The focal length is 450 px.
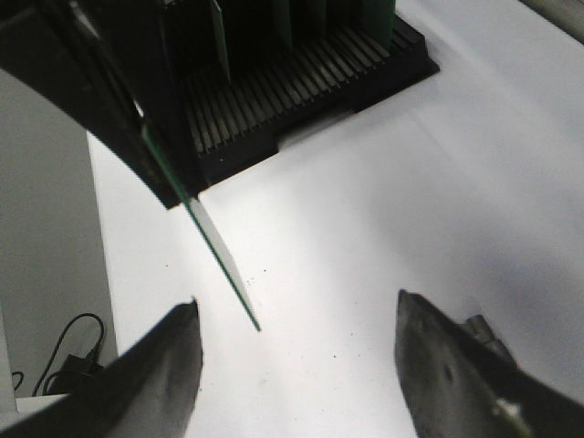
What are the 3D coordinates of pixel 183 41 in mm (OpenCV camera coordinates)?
(-116, -183, 496)

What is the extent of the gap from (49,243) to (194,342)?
1664 millimetres

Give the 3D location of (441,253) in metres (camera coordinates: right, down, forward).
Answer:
(0.115, 0.034, 0.341)

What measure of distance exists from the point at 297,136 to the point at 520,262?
22.5 cm

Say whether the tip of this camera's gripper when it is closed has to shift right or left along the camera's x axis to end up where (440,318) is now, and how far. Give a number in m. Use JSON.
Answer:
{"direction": "right", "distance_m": 0.029}

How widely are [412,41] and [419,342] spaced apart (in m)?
0.380

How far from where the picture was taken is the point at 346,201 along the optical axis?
39.0 cm

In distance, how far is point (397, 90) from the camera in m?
0.441

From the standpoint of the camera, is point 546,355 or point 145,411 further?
point 546,355

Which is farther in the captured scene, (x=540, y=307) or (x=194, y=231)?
(x=194, y=231)

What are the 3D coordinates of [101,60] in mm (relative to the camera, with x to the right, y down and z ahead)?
(-56, -44, 136)

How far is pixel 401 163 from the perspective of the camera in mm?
395

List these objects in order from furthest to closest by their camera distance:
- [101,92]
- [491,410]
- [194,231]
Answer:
[194,231] → [101,92] → [491,410]

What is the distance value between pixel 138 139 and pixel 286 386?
23.6 cm

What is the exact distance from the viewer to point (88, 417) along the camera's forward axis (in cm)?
6.8

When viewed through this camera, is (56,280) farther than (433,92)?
Yes

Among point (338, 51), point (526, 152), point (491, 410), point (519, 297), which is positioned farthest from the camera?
point (338, 51)

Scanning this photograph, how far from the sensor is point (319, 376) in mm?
318

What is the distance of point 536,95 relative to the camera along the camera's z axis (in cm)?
39.3

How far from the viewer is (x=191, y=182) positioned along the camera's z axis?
15.5 cm

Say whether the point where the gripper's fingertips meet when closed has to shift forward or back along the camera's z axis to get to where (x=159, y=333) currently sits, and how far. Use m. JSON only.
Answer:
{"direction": "back", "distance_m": 0.022}

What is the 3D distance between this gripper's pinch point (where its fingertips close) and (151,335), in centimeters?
3.9

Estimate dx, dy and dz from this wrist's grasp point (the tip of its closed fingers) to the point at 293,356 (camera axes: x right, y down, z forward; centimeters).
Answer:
(0.0, 7.7, 21.4)

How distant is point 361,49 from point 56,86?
359 mm

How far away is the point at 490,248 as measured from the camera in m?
0.332

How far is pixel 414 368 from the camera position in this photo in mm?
101

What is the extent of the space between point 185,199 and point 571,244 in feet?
0.942
